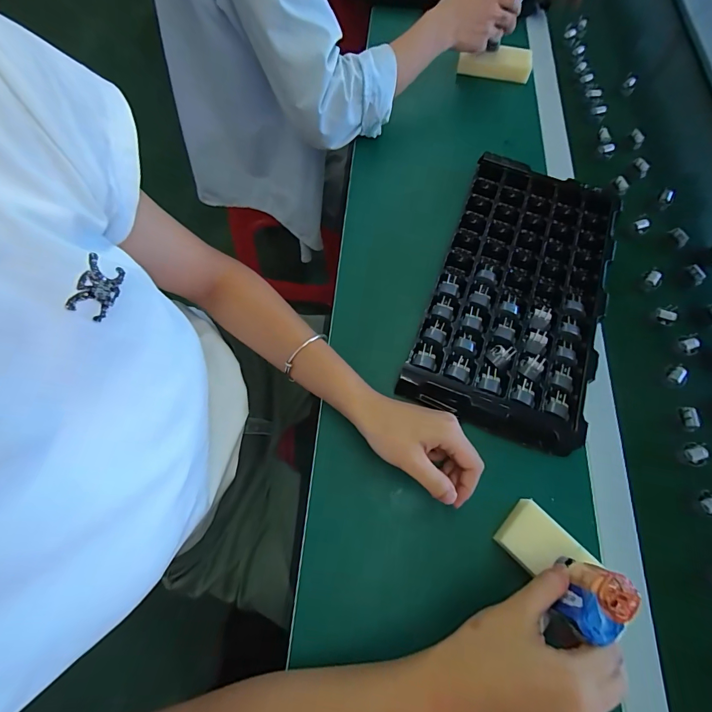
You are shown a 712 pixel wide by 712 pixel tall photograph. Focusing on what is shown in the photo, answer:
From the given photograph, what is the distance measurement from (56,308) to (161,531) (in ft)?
0.549

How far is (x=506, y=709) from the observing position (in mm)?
278

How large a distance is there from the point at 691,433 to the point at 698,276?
0.721ft

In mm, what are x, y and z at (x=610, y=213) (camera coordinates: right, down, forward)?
(346, -194, 479)

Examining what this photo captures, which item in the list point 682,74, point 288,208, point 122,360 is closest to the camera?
point 122,360

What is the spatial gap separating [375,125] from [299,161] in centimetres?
22.2

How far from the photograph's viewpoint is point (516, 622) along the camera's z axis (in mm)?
295

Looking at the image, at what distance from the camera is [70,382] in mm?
214

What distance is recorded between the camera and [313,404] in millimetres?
604

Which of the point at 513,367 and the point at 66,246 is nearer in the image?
the point at 66,246

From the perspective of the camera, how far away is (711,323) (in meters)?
0.462

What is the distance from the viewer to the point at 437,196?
0.682 m

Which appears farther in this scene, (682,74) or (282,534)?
(682,74)

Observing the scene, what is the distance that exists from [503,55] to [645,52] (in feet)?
3.814

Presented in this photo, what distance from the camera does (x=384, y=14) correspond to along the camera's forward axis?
681mm

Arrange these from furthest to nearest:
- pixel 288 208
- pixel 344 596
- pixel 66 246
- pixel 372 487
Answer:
pixel 288 208, pixel 372 487, pixel 344 596, pixel 66 246

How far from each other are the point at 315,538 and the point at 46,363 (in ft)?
0.932

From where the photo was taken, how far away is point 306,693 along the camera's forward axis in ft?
1.042

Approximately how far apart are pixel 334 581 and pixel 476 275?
363 mm

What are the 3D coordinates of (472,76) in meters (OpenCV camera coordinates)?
(0.201, -0.476, 0.601)

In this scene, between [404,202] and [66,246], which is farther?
[404,202]

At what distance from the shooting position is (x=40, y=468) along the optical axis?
0.205m

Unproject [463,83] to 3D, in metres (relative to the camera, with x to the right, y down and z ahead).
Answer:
(0.185, -0.463, 0.602)
